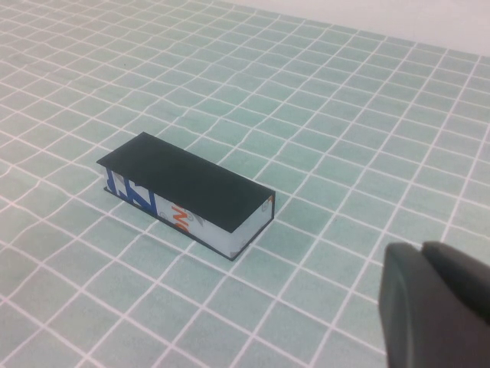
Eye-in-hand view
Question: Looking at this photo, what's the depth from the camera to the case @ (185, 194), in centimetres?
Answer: About 43.2 centimetres.

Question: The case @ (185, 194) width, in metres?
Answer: About 0.075 metres.

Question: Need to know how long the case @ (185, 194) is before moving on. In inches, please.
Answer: About 6.9 inches.

